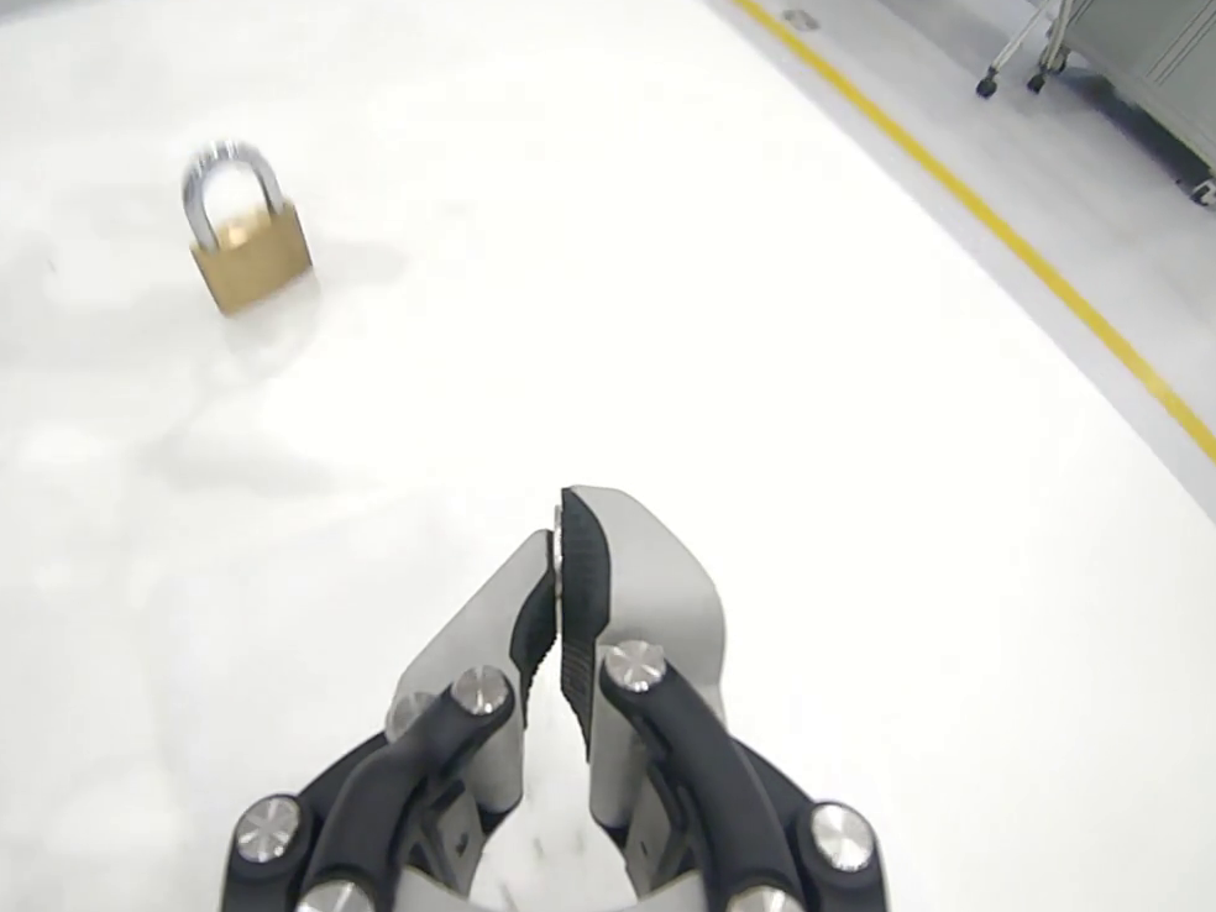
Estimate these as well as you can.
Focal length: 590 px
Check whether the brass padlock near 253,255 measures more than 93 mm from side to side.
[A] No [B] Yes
[A]
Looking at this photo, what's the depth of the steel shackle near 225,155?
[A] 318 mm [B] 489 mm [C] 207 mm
[C]
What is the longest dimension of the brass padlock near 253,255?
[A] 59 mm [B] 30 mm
[A]
